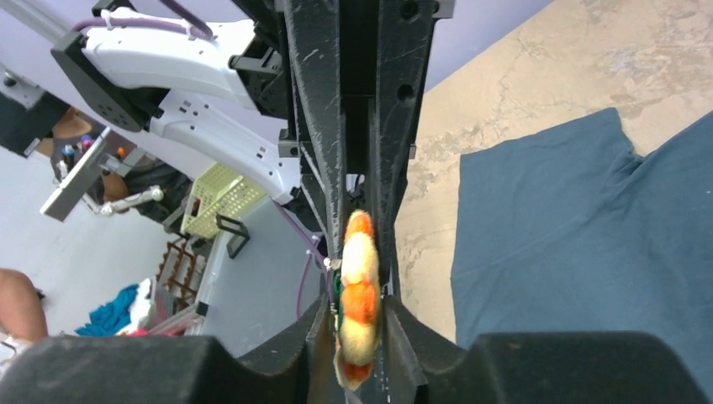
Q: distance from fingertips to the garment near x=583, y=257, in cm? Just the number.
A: 29.8
